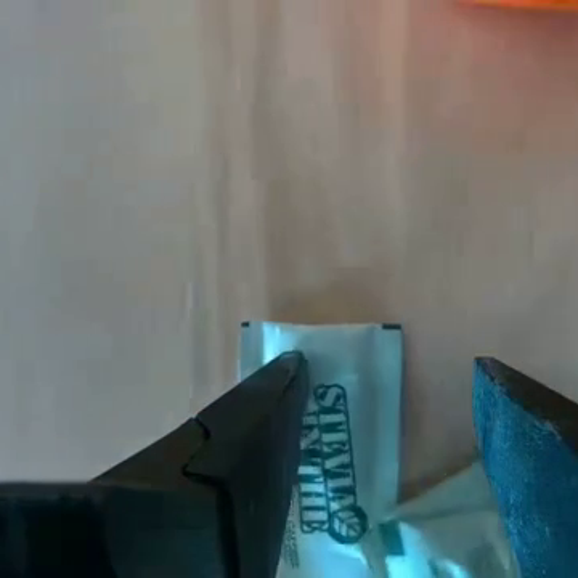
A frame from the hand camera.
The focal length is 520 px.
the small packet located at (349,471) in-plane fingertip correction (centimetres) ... left by 1.0, down by 1.7
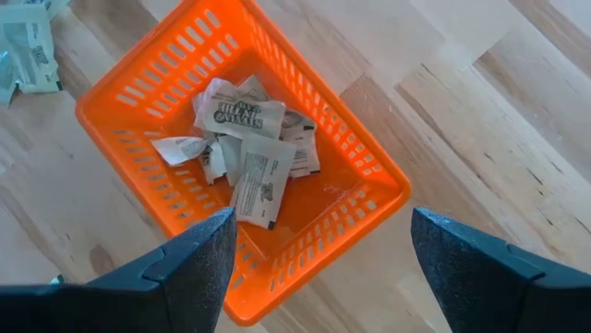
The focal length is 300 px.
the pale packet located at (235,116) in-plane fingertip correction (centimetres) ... left by 5.3, up by 1.9
